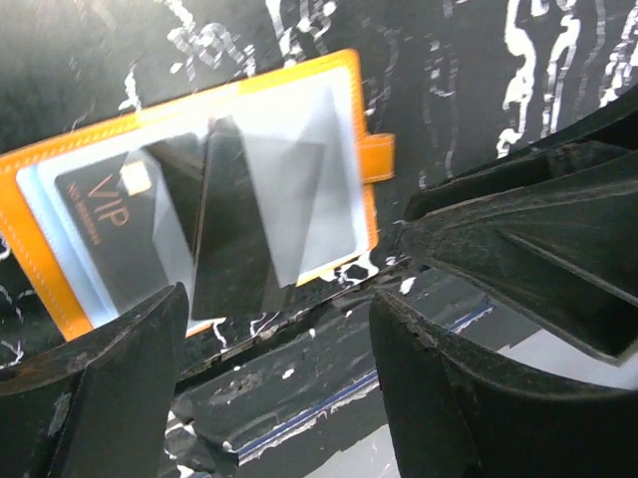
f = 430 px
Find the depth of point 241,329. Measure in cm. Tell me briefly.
Around 22 centimeters.
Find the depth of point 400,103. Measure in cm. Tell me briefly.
Around 22 centimeters.
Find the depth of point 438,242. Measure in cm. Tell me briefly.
Around 16 centimeters.
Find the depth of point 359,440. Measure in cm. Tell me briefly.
Around 32 centimeters.
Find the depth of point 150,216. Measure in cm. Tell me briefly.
Around 16 centimeters.
